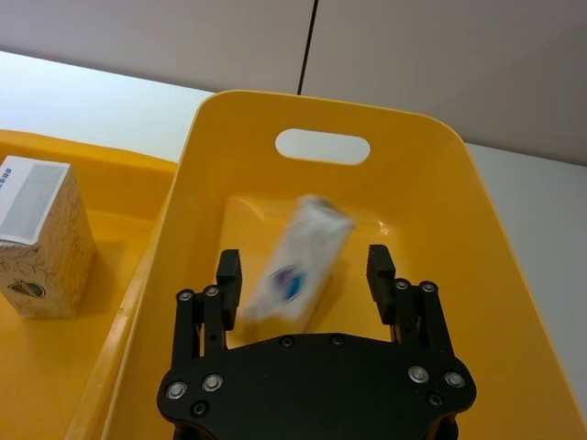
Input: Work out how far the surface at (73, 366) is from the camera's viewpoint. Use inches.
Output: 9.1 in.
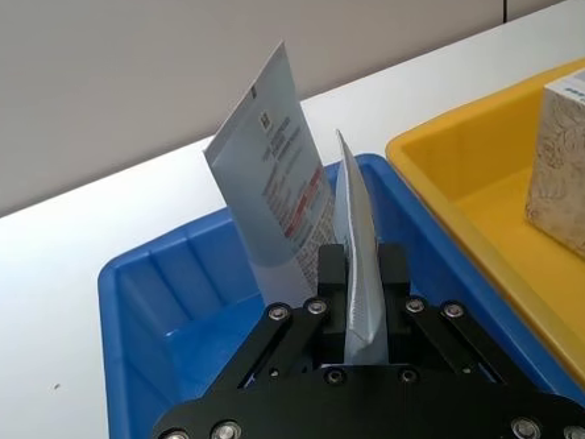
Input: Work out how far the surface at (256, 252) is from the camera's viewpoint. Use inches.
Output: 8.0 in.
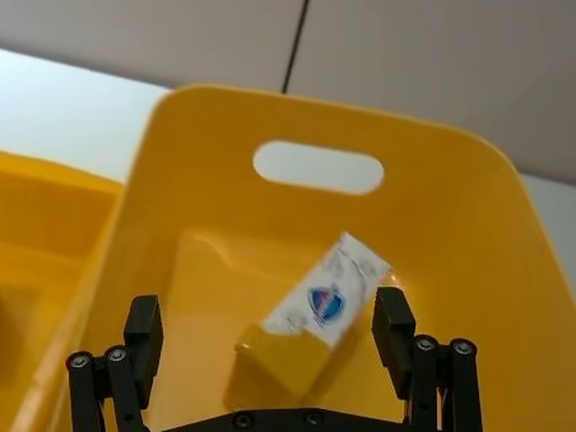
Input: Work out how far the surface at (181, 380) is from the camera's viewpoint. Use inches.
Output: 10.2 in.
